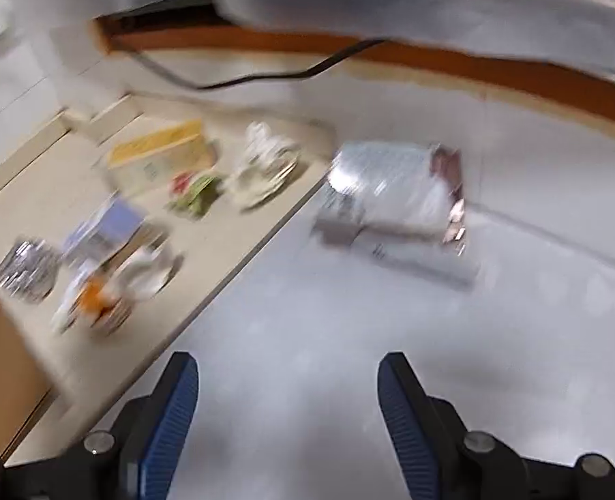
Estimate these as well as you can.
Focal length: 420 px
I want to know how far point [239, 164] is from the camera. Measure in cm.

39.1 cm

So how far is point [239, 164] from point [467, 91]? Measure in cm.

22.0 cm

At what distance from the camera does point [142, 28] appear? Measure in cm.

46.7 cm

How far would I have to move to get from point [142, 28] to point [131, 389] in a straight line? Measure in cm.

44.6 cm

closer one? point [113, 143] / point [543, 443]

point [543, 443]

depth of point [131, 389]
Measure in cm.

29.5 cm

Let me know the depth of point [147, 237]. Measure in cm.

34.7 cm

